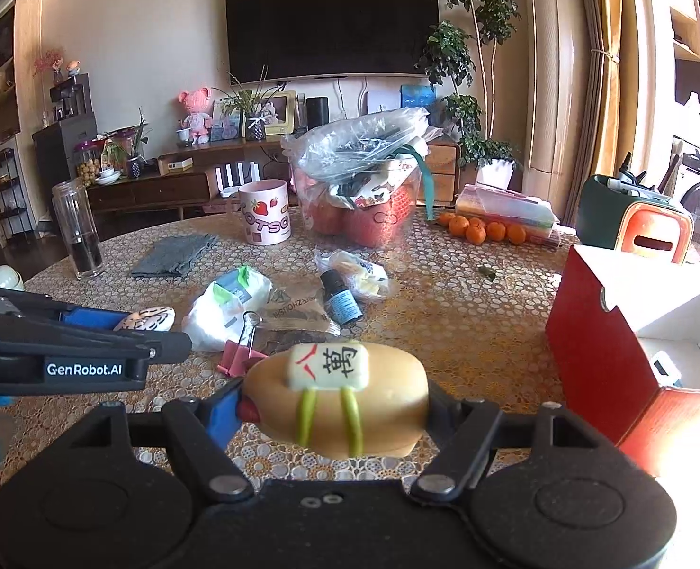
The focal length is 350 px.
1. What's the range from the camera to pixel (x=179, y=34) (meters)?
1.645 meters.
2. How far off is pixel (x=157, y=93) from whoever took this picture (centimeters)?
186.1 centimeters.
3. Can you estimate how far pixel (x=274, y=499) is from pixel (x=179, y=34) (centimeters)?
252.6 centimeters.
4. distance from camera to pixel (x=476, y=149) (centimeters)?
158.8 centimeters.
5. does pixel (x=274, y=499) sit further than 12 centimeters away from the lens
No.
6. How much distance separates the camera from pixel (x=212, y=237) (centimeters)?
58.5 centimeters.
